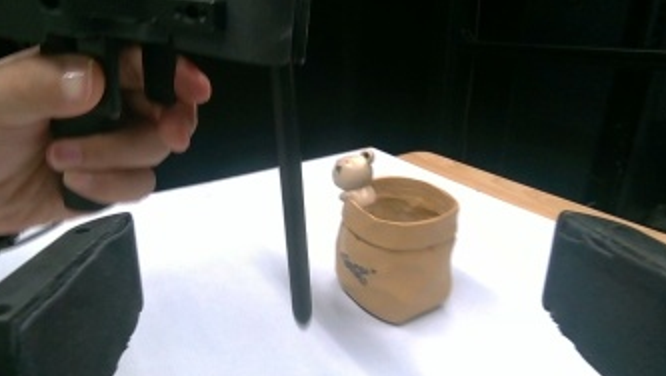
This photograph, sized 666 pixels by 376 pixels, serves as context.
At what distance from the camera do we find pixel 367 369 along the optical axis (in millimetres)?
254

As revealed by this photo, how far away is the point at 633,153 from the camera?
135.9 centimetres

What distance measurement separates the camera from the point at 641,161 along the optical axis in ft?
4.466

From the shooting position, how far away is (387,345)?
10.77 inches

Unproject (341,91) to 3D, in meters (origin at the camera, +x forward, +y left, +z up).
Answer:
(1.329, -0.021, 0.293)

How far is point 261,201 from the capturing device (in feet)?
1.568

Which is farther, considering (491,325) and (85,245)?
(491,325)

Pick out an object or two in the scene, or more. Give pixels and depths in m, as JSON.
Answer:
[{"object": "tan pouch", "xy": [395, 249], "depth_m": 0.268}]

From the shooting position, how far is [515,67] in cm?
142.2

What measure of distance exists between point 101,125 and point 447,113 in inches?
54.28

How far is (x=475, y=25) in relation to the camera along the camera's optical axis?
4.630 ft

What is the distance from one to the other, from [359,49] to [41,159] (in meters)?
1.215

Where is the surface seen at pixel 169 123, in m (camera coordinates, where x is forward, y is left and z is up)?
(0.177, 0.068, 0.027)

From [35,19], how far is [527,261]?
1.191 ft

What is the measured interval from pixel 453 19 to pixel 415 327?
124.9cm

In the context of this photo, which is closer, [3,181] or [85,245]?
[85,245]

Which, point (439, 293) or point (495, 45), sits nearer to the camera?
point (439, 293)

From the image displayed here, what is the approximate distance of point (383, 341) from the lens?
0.276 metres
